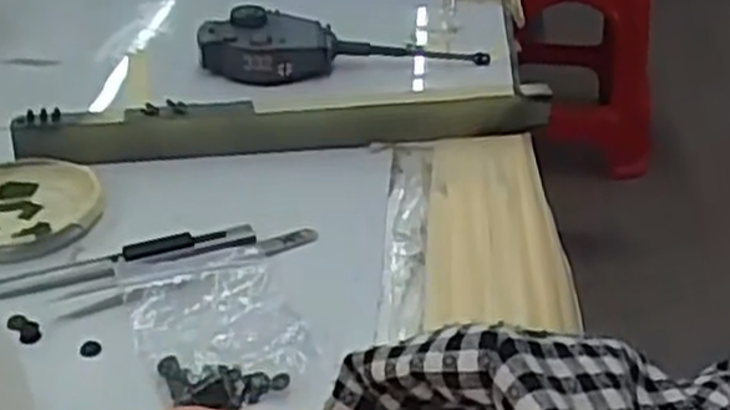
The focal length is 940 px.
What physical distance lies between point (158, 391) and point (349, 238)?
13.1cm

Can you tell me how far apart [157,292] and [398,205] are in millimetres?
136

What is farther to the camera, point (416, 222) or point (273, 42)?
point (273, 42)

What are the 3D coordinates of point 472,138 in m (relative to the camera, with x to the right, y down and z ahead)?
(0.062, -0.038, 0.539)

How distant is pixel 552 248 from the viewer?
0.454 metres

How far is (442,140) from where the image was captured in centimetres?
53.4

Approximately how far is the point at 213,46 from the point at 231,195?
0.159 meters

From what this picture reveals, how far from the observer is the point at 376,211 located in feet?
1.574

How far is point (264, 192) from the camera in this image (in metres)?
0.484

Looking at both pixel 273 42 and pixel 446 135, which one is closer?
pixel 446 135

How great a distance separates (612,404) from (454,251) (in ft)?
0.729

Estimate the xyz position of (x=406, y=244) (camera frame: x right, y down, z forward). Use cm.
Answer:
(2.0, 1.9, 45.6)

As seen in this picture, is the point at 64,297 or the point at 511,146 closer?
the point at 64,297

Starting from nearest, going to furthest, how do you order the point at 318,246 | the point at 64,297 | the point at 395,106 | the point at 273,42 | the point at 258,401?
1. the point at 258,401
2. the point at 64,297
3. the point at 318,246
4. the point at 395,106
5. the point at 273,42

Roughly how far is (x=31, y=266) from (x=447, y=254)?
19.0cm

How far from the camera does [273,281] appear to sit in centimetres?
41.9

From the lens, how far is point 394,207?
48.1 centimetres

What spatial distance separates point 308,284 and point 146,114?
0.153 m

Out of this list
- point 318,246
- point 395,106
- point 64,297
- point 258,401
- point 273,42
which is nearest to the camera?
point 258,401

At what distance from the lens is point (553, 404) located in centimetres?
20.3

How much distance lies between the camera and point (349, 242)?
0.457 m

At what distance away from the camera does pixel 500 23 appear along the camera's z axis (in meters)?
0.715

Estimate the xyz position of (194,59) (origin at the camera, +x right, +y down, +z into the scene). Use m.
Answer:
(-0.111, -0.095, 0.612)
